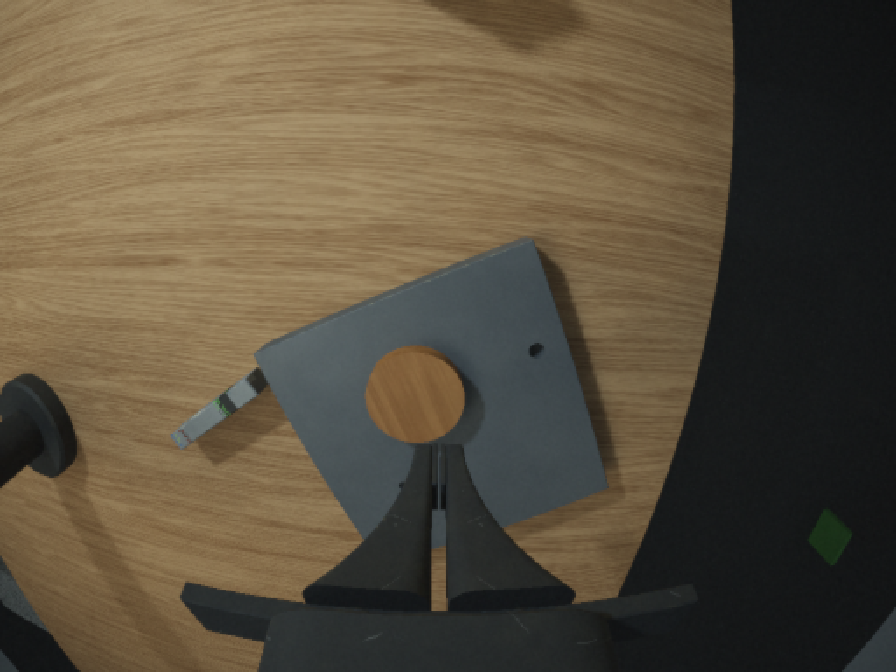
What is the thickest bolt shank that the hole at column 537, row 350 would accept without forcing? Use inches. 0.3 inches
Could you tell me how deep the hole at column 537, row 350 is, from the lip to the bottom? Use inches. 0.3 inches
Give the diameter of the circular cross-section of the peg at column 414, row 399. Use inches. 2.0 inches
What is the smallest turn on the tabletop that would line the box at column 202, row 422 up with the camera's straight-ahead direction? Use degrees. 62°
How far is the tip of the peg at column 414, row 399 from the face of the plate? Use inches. 0.4 inches
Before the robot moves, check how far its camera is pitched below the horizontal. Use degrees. 73°
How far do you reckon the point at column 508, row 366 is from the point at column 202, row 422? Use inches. 7.3 inches
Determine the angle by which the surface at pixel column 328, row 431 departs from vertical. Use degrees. 90°
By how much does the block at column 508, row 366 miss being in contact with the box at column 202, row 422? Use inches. 0.4 inches
